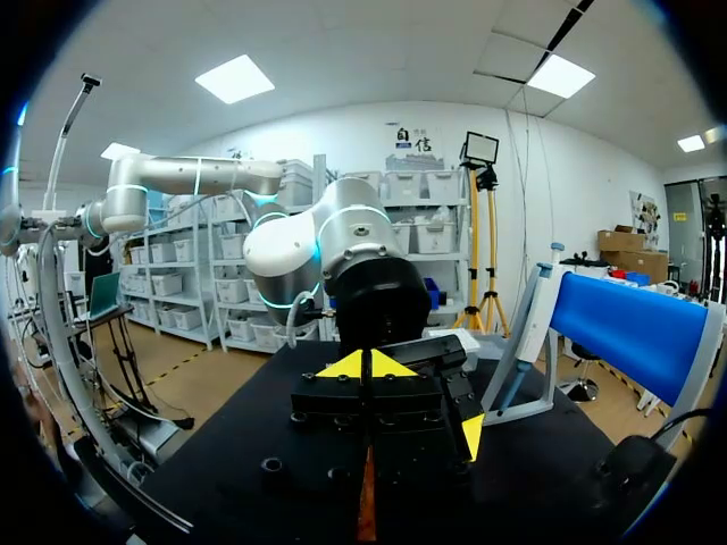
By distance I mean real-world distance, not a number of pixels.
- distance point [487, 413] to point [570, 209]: 299 cm
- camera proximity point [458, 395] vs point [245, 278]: Point [458, 395]
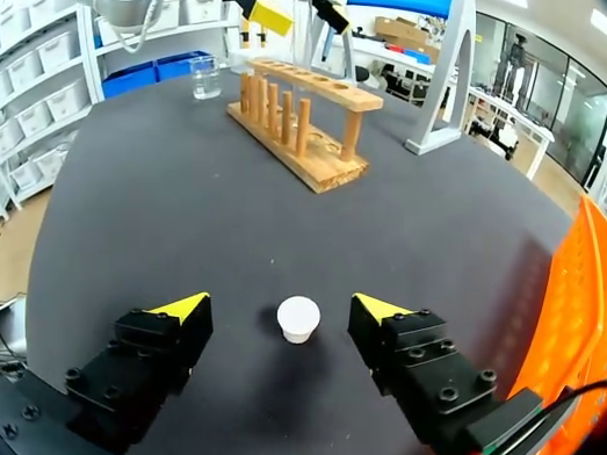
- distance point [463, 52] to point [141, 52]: 239 cm
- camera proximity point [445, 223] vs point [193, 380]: Point [193, 380]
